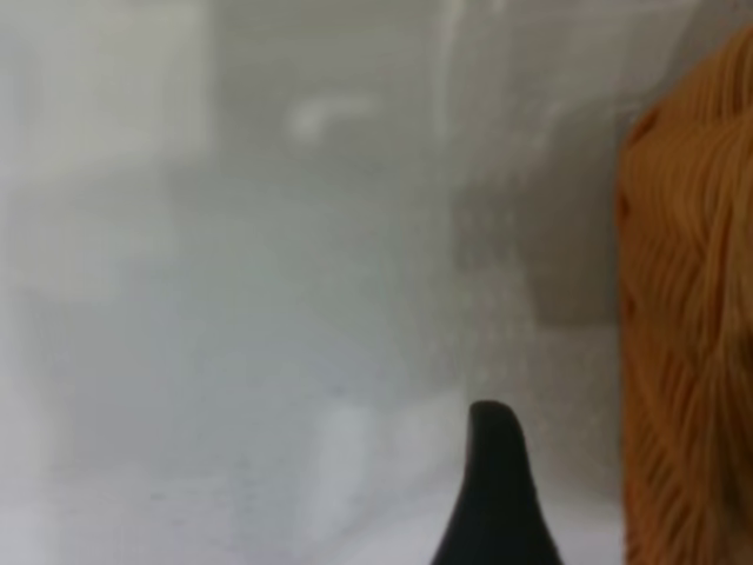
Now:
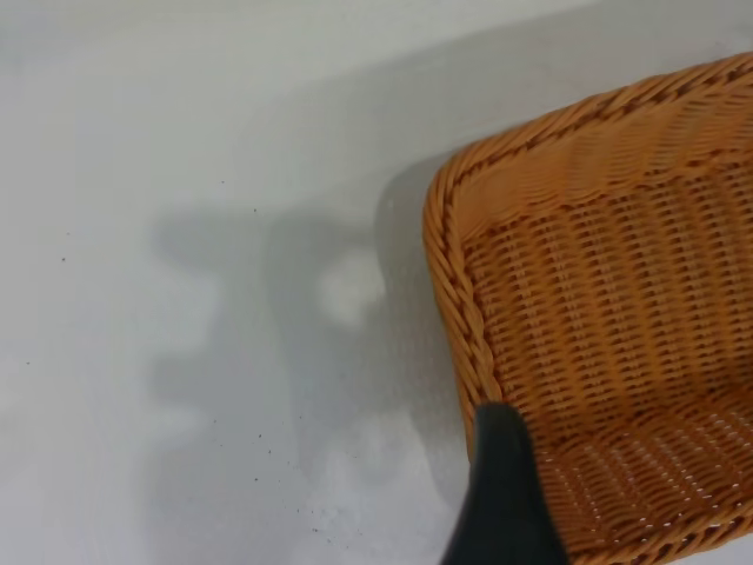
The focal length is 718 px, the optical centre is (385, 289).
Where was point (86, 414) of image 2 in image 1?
out of view
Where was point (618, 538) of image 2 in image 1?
out of view
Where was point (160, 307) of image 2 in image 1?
out of view
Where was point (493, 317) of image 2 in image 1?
out of view
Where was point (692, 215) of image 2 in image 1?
out of view
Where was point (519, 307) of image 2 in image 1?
out of view
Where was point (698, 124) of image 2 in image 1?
out of view
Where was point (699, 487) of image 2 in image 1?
out of view
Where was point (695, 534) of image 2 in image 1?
out of view
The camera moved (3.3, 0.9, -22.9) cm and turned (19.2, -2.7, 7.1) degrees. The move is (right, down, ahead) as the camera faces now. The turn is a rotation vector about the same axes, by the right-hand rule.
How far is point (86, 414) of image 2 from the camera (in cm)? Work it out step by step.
Same point in image 1: out of view, so can't triangulate
Estimated depth: about 32.2 cm
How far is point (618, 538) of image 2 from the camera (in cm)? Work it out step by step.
Same point in image 1: out of view, so can't triangulate
Estimated depth: about 29.7 cm
